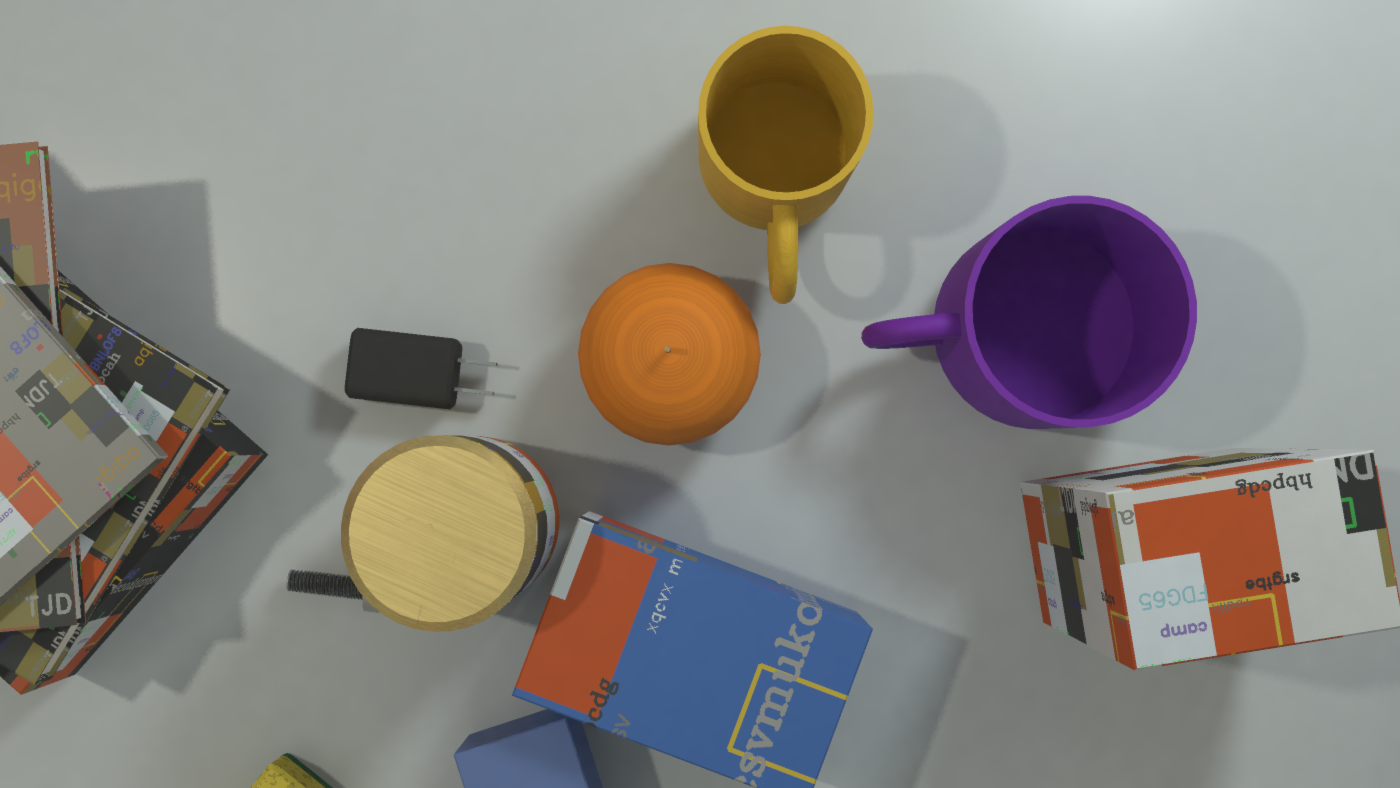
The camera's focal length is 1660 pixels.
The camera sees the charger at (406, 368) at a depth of 71.0 centimetres.
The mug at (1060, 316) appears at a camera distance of 73.0 centimetres.
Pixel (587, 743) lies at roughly 72.4 centimetres from the camera.
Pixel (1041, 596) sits 72.4 centimetres from the camera.
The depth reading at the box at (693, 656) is 66.1 centimetres.
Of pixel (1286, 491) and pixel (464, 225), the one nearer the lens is pixel (1286, 491).
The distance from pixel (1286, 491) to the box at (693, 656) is 23.4 centimetres.
